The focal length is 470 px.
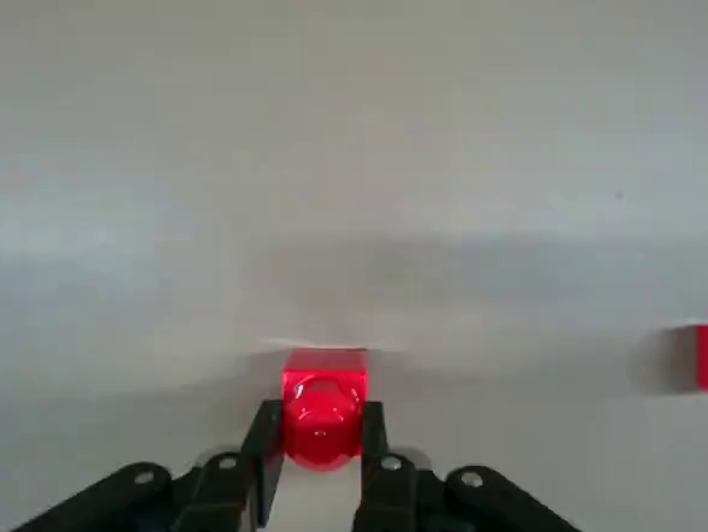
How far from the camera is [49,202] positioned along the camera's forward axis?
0.182m

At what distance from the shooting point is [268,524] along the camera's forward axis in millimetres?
191

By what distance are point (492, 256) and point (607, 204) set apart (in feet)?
0.192

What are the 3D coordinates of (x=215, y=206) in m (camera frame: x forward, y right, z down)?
(0.189, -0.056, -0.024)

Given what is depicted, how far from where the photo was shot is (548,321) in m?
0.204

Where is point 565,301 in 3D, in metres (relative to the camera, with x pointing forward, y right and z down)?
(0.205, 0.093, 0.016)

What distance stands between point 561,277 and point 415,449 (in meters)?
0.098

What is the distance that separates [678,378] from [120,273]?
24.8 cm

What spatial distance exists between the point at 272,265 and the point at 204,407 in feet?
0.211

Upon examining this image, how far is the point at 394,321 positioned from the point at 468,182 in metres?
0.067

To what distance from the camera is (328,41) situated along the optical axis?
0.194 meters

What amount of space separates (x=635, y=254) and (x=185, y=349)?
0.199m

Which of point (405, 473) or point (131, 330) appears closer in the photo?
point (405, 473)

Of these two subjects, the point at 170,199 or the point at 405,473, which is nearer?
the point at 405,473

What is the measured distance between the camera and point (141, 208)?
0.609 ft

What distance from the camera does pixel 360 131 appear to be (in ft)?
0.642

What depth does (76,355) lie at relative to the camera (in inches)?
7.20

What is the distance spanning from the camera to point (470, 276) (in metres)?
0.201

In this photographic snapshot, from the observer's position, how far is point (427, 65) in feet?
0.653

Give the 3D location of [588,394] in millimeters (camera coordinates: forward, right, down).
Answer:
(207, 104, 57)
